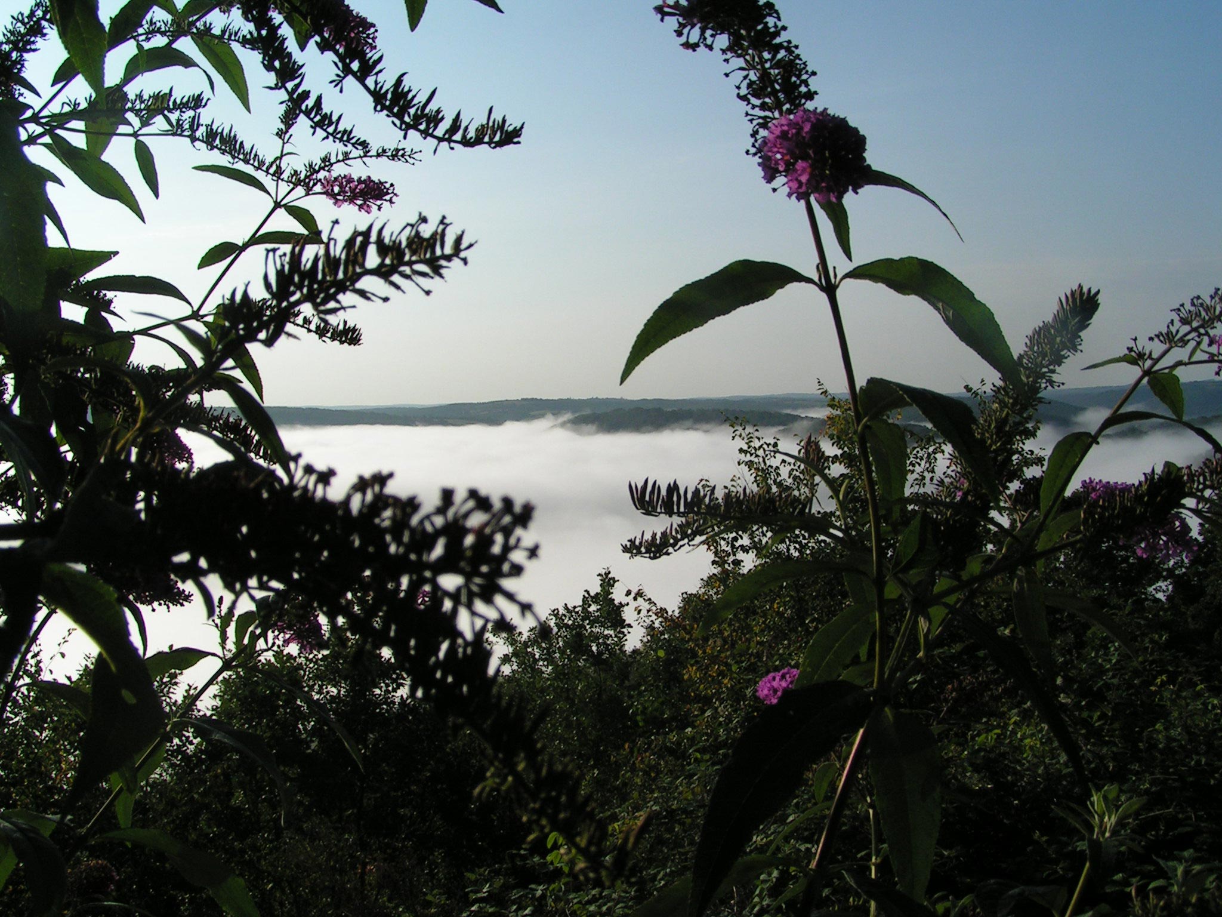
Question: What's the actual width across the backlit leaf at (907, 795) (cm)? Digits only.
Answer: 3.7

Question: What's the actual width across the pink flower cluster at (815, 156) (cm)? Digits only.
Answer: 5.6

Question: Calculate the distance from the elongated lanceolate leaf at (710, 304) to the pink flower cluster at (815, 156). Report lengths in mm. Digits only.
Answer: 111

